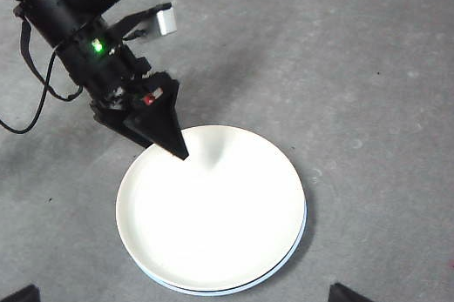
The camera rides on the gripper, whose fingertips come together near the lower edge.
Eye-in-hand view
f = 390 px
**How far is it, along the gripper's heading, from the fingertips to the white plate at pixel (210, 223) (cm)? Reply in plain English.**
29.8 centimetres along the approach axis.

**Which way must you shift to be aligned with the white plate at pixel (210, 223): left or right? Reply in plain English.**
Right, no doubt.

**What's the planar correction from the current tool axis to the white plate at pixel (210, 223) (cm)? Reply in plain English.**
The gripper should go 3.0 centimetres to the right and 10.9 centimetres down.

